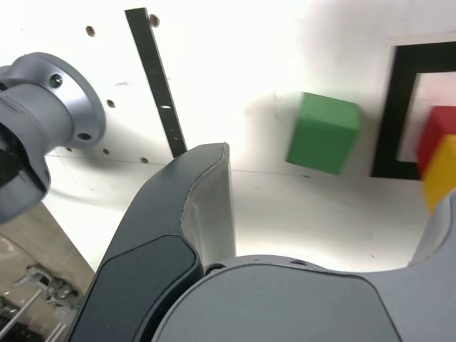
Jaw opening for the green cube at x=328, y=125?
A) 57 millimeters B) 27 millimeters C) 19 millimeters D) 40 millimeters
D
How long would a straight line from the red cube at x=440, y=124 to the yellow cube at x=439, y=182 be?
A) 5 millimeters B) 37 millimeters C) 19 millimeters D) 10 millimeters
B
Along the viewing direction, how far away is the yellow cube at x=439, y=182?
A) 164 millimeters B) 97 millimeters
A
